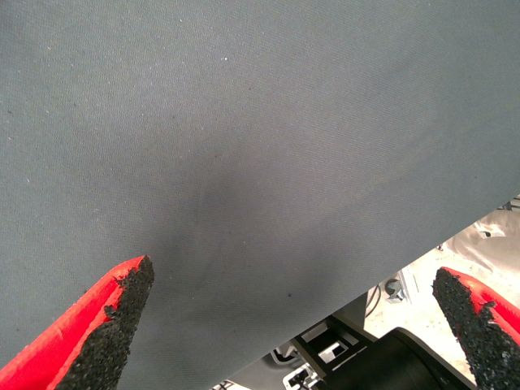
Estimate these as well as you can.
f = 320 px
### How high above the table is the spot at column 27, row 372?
93 mm

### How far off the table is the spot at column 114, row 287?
73 mm

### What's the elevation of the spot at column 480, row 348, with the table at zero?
109 mm

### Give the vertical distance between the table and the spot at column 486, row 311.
109 mm

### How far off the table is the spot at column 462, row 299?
100 mm

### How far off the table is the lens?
157 mm

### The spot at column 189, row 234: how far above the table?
0 mm

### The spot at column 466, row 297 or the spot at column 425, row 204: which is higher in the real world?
The spot at column 466, row 297

